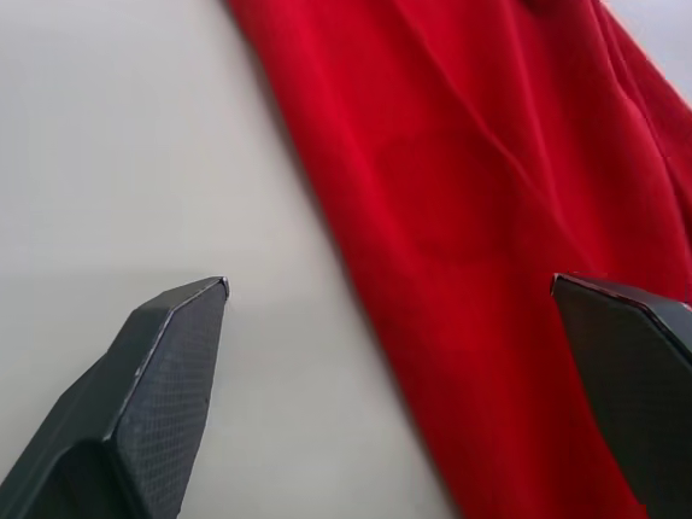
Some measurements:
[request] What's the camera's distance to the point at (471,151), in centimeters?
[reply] The camera is 13.5 centimeters from the point at (471,151).
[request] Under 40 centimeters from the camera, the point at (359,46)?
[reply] yep
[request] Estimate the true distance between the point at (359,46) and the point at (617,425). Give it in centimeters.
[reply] I get 11.9 centimeters.
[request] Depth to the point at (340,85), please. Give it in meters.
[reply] The depth is 0.133 meters.
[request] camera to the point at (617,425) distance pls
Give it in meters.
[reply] Around 0.078 meters.
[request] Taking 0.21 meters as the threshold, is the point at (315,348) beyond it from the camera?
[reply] nope
